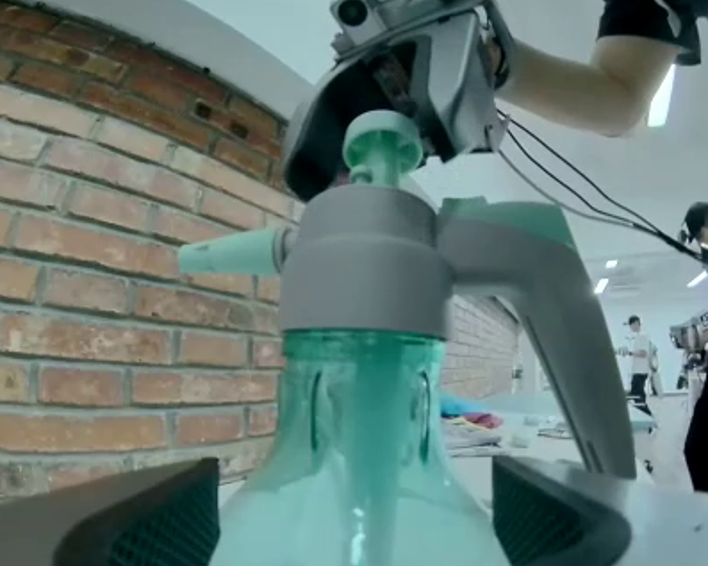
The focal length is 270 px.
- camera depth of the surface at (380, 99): 15.5 cm
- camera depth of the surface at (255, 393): 40.4 cm
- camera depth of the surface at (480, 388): 135.6 cm
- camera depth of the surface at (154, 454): 26.4 cm
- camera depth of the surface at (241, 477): 34.2 cm
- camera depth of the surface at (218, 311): 38.9 cm
